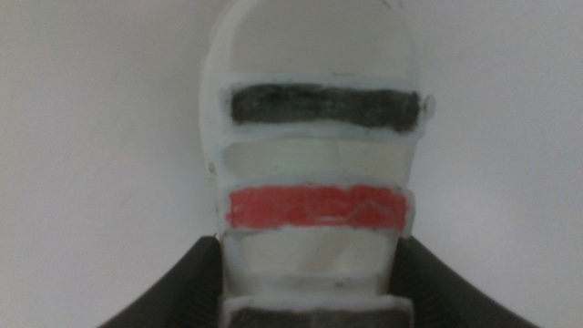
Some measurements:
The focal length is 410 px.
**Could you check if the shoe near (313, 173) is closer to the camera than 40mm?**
nope

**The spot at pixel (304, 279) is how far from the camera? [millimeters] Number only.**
98

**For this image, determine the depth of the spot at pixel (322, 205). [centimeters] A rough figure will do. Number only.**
10

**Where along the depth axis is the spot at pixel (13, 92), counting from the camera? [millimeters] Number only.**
135

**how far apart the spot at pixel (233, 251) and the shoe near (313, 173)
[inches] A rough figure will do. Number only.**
1

